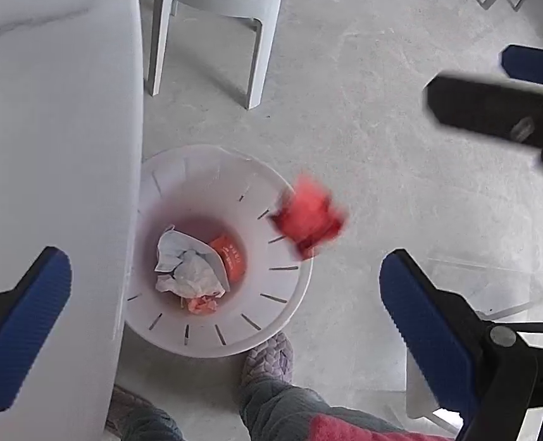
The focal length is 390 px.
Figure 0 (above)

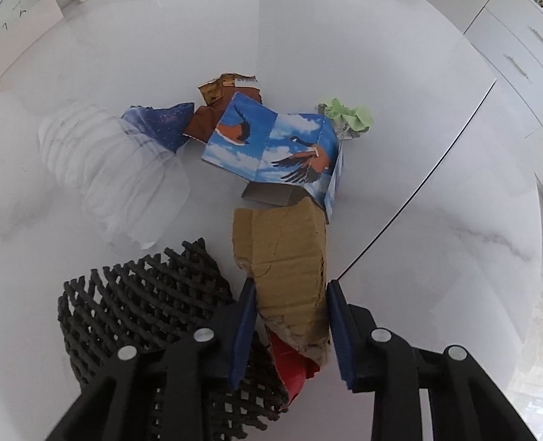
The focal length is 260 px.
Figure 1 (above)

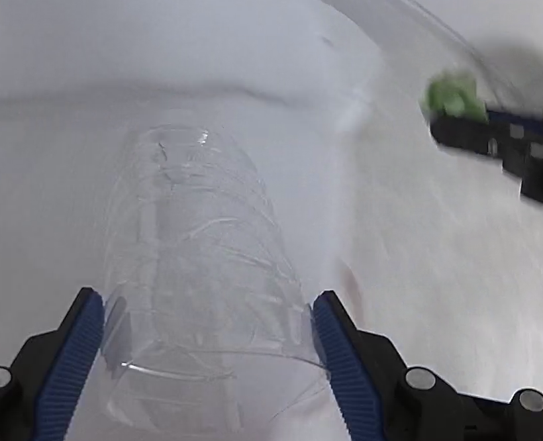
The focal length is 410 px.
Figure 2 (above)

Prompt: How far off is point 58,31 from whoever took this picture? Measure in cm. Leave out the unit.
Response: 27.0

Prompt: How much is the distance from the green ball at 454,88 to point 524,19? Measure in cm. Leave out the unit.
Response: 194.7

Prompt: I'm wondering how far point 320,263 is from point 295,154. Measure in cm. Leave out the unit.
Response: 8.6

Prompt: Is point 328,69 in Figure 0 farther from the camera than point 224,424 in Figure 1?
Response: yep

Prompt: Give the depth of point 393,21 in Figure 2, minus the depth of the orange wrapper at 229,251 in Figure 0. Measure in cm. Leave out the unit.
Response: 98.8

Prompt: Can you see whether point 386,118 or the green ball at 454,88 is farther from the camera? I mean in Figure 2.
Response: point 386,118

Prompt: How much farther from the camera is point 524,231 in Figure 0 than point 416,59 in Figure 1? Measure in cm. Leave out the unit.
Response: 100.2

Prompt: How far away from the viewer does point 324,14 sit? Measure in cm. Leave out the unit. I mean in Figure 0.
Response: 117.1

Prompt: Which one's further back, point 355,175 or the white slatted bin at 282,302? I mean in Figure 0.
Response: point 355,175

